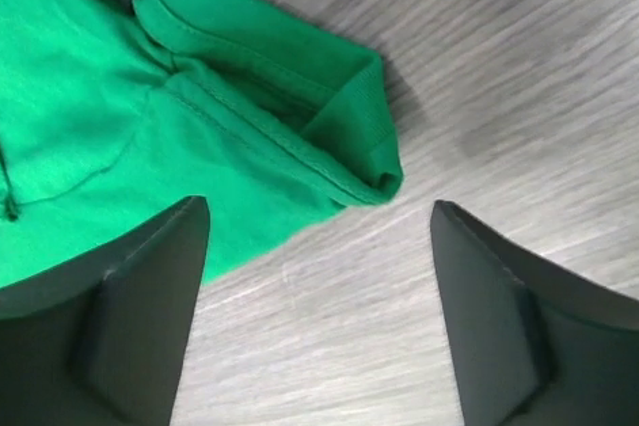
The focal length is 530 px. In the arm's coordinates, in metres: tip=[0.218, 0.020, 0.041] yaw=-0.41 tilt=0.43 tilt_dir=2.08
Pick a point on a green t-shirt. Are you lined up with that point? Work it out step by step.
Green t-shirt: pixel (57, 114)
Where the gripper would land: (329, 185)
Gap right in the picture ≈ -0.111 m
Gap up in the picture ≈ -0.005 m (as if seen from straight overhead; perspective puts the point's pixel above the landing spot)
Picture right, in the arm's axes = (cos(yaw), sin(yaw)) = (cos(-0.41), sin(-0.41)) = (0.917, -0.399)
Picture up, in the arm's axes = (-sin(yaw), cos(yaw)) = (0.399, 0.917)
Move = gap right × picture right + gap up × picture up = -0.111 × (0.917, -0.399) + (-0.005) × (0.399, 0.917) = (-0.104, 0.040) m
Goal = tip + move = (0.218, 0.020) + (-0.104, 0.040) = (0.114, 0.060) m
Length of the move = √((-0.104)² + 0.040²) = 0.111 m
Lined up (within 0.02 m)? 0.111 ≥ 0.02, so no
